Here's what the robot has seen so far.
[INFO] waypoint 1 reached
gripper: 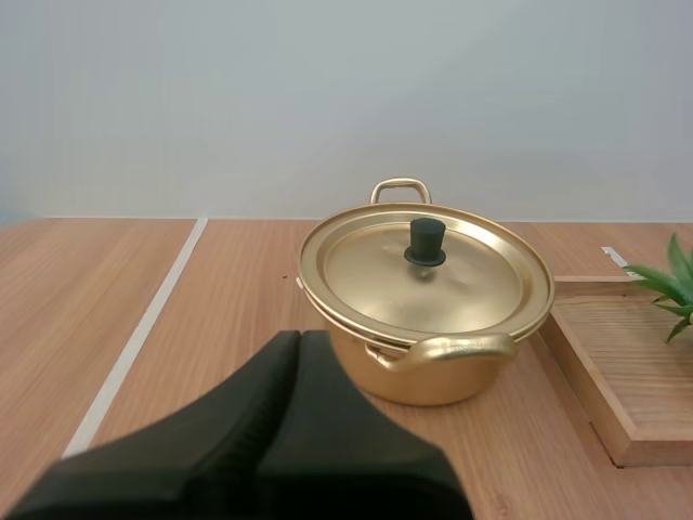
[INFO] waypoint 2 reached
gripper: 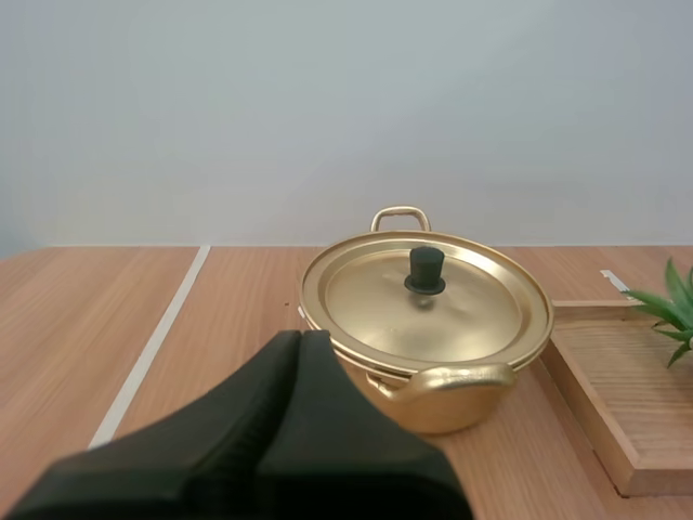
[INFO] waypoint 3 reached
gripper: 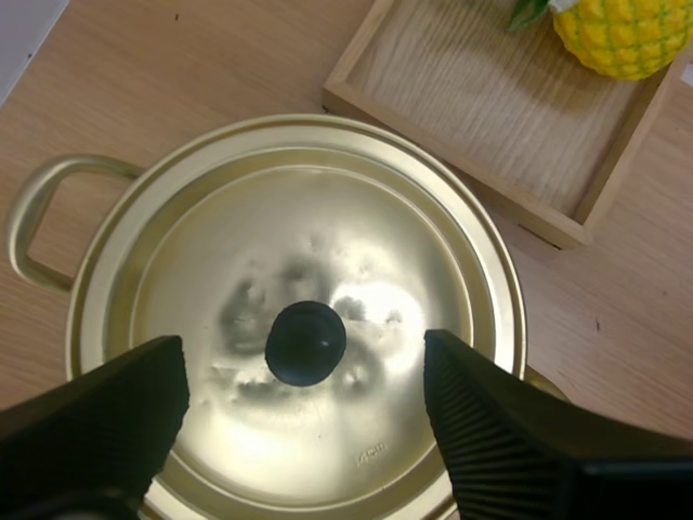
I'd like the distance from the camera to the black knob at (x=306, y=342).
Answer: 14.2 cm
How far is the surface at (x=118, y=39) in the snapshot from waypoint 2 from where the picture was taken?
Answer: 39.4 cm
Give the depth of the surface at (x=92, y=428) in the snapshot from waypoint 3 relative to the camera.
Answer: 7.6 cm
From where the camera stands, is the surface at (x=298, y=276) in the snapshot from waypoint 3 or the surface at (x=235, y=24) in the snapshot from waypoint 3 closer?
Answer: the surface at (x=298, y=276) in the snapshot from waypoint 3
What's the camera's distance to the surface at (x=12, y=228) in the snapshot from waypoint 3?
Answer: 13.2 cm
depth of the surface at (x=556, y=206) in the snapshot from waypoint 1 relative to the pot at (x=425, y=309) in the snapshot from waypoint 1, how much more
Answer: 24.6 cm
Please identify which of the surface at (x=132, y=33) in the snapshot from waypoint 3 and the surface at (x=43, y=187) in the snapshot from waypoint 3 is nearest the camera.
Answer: the surface at (x=43, y=187) in the snapshot from waypoint 3
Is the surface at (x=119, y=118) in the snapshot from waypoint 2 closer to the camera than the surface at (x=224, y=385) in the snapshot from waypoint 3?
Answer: no
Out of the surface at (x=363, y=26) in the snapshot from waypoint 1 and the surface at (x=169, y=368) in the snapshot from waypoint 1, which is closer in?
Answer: the surface at (x=169, y=368) in the snapshot from waypoint 1
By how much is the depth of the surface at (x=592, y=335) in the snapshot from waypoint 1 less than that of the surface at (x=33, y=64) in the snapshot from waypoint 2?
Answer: 7.5 cm
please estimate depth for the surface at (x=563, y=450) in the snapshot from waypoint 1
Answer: 25.1 cm
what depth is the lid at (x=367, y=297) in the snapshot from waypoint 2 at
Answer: 28.7 cm
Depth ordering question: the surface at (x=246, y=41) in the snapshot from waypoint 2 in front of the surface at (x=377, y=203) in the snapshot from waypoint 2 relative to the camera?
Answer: yes
